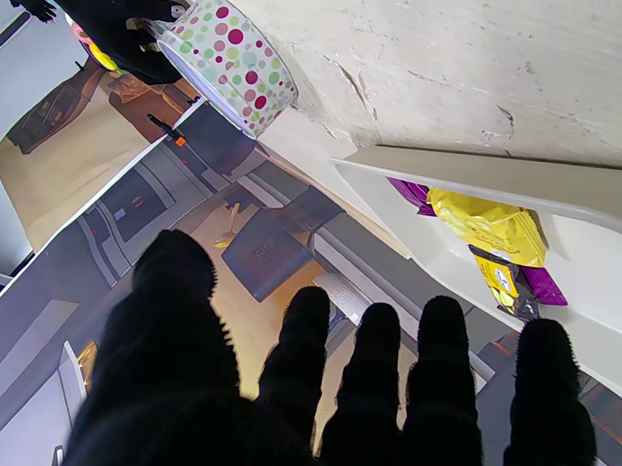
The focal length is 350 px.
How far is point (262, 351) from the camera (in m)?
0.625
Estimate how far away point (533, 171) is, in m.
0.172
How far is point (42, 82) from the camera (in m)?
2.663
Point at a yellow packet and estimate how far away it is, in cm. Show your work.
Location: (494, 225)
Opposite edges: (433, 207), (543, 244)
Size in the image = √((543 - 433)² + (244 - 207)²) = 116 px
Actual size ≈ 7.7 cm
Distance = focal length · actual size / size in the image = 350 · 7.7 / 116 = 23.2 cm
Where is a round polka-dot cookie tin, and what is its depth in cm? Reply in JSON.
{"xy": [214, 46], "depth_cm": 32.3}
